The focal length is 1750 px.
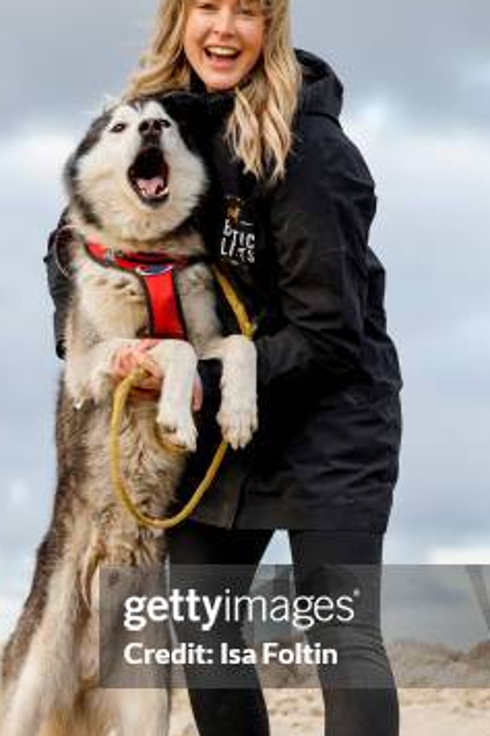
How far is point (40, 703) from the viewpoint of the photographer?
5.31 m

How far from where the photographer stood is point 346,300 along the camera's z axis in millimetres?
4907

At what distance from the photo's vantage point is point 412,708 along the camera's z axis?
8.48 m

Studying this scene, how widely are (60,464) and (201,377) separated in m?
0.81

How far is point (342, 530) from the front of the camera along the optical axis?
493cm

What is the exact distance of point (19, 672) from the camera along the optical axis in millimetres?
5373

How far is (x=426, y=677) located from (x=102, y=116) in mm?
3744

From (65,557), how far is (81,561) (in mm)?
57

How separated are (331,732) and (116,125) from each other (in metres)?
1.95

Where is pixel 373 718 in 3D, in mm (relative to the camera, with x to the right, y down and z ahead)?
(357, 974, 4866)

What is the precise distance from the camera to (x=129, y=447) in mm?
5320

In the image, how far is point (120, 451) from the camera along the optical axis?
5.33 m

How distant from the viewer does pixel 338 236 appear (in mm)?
4892

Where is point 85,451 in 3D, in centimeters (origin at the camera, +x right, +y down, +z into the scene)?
(-49, 26, 542)

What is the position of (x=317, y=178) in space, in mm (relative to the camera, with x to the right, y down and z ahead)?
(201, -525, 4898)

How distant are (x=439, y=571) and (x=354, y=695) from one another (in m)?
2.17

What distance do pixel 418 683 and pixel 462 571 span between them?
1258 millimetres

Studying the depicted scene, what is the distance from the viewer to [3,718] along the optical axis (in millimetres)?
5353
